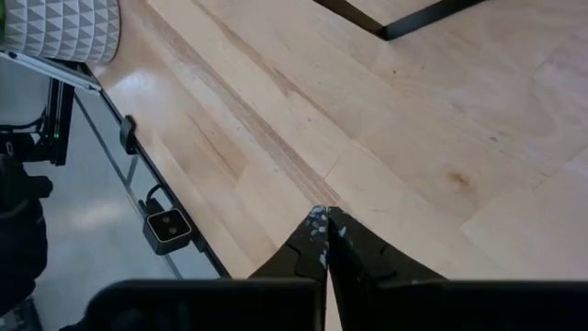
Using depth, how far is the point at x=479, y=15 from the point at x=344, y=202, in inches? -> approx. 6in
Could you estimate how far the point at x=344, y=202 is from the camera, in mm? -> approx. 251mm
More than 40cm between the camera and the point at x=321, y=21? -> no
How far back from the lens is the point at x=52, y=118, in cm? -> approx. 64cm
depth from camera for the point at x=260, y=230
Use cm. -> approx. 32cm
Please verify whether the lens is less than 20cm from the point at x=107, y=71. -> no
